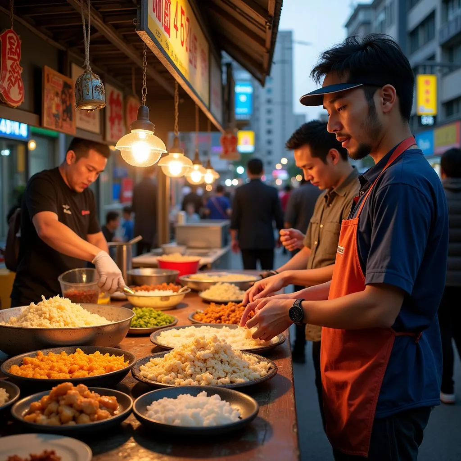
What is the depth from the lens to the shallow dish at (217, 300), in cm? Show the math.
Edge pixels: (199, 297), (242, 300)
Physical size across the line of sight ≈ 34.3 cm
Apparent size = √((242 − 199)² + (300 − 297)²) = 43 px
Focal length ≈ 500 px
Distance from the camera = focal length × physical size / apparent size = 500 × 34.3 / 43 = 398.8 cm
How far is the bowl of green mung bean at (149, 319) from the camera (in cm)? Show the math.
Edge pixels: (131, 321), (177, 322)
Physical size across the line of sight ≈ 29.3 cm
Apparent size = √((177 − 131)² + (322 − 321)²) = 46 px
Distance from the camera = focal length × physical size / apparent size = 500 × 29.3 / 46 = 318.5 cm
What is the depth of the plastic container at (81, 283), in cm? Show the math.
Edge pixels: (60, 286), (98, 286)
Physical size across the line of sight ≈ 25.0 cm
Apparent size = 98 − 60 = 38 px
Distance from the camera = focal length × physical size / apparent size = 500 × 25.0 / 38 = 328.9 cm
